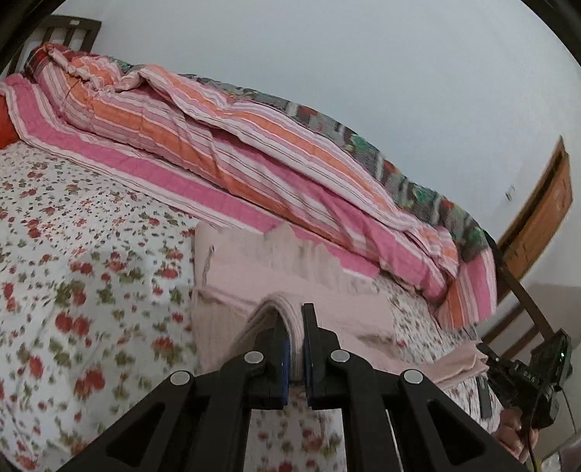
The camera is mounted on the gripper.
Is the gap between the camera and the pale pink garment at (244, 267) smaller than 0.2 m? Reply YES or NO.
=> NO
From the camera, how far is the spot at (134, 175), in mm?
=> Roughly 376 mm
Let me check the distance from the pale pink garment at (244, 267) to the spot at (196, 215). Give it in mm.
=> Roughly 155 mm
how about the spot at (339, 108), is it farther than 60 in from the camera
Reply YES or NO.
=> NO
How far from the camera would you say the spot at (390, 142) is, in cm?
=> Roughly 69.2 cm
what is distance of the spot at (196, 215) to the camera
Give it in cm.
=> Roughly 40.7 cm
